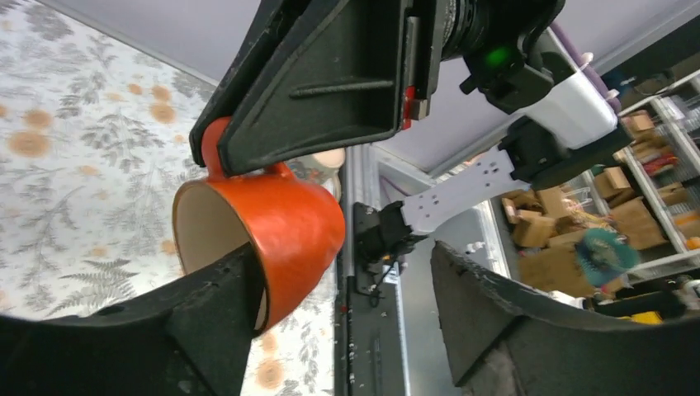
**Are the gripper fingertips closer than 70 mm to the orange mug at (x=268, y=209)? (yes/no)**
yes

